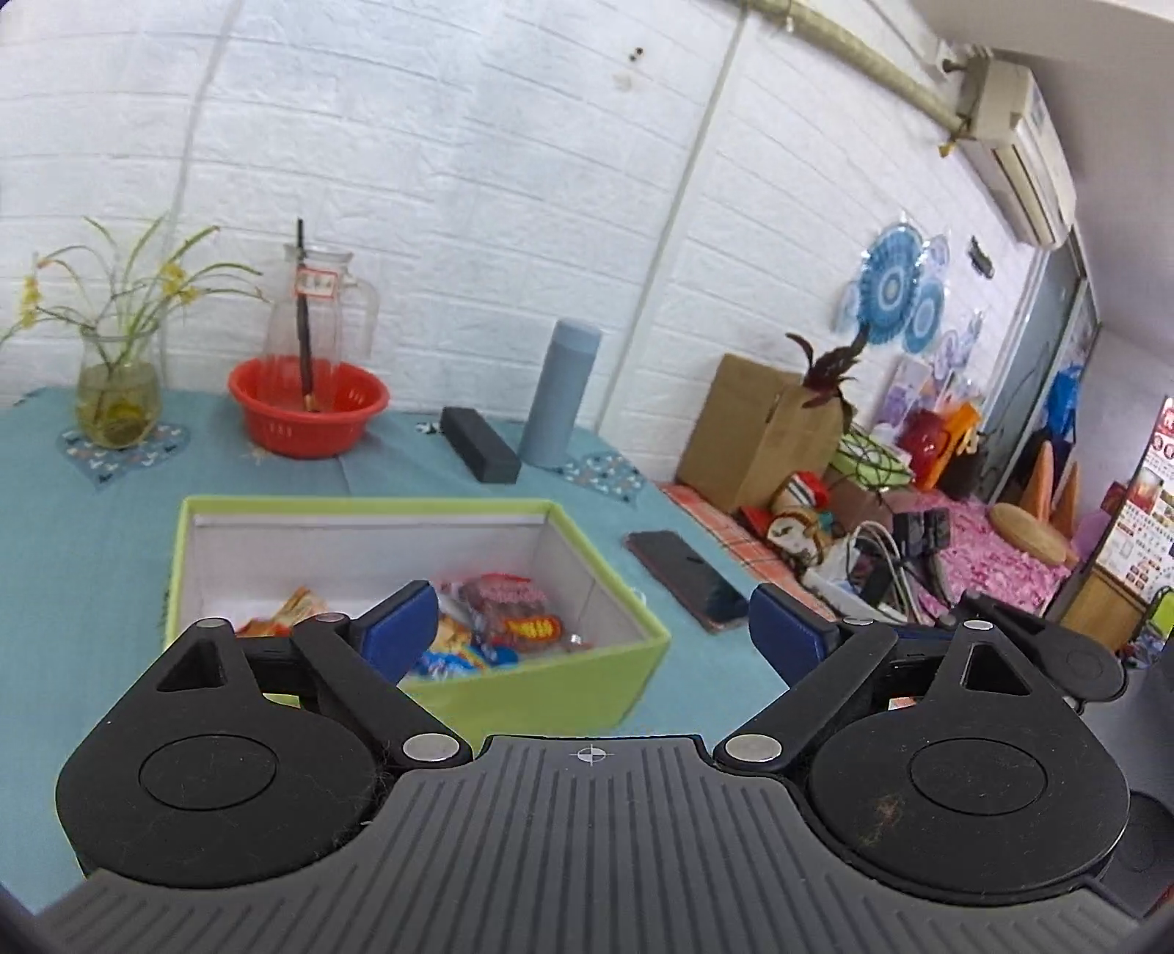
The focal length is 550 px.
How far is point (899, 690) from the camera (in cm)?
8.3
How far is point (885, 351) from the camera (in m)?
1.259
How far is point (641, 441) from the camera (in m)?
0.980
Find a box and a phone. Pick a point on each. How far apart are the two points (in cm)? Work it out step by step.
Box: at (756, 432), depth ≈ 91.3 cm
Phone: at (698, 588), depth ≈ 54.8 cm
Gap in the image plane ≈ 24.5 cm
Depth gap = 91.3 - 54.8 = 36.5 cm
Straight-line distance = sqrt(gap in the image plane^2 + depth gap^2) = sqrt(24.5^2 + 36.5^2) = 44.0 cm
